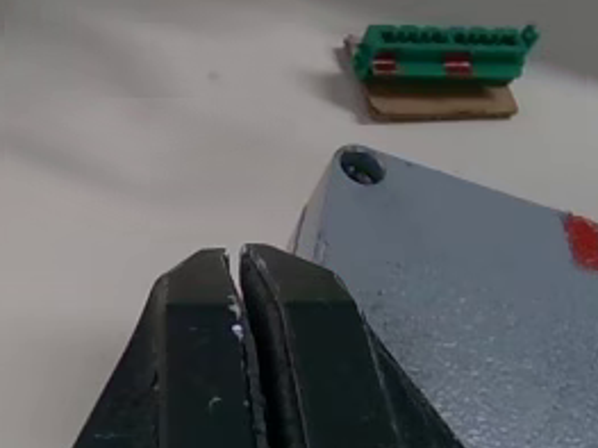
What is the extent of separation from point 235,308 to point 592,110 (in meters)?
0.219

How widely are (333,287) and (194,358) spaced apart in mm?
15

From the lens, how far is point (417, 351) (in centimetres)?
13.5

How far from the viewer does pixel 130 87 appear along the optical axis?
0.227m

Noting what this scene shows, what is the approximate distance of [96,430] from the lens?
2.64 inches

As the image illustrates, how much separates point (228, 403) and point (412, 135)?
0.185 metres

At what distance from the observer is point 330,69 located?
25.2cm

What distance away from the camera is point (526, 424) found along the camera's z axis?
0.132 meters

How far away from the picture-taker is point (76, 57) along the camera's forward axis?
0.227 meters

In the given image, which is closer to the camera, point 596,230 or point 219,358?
point 219,358

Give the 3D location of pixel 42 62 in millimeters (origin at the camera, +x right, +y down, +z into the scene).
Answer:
(-66, -41, 223)

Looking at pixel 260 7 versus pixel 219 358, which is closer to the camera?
pixel 219 358

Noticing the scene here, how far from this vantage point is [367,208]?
0.149 meters

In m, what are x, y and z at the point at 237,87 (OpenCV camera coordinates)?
(-0.017, -0.036, 0.238)

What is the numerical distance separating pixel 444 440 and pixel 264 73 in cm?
18.6

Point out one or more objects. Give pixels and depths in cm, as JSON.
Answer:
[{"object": "lid", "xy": [558, 344], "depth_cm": 14.3}, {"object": "box", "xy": [583, 415], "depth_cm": 13.6}]

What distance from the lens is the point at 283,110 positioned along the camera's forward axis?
0.238 m

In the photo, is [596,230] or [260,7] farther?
[260,7]
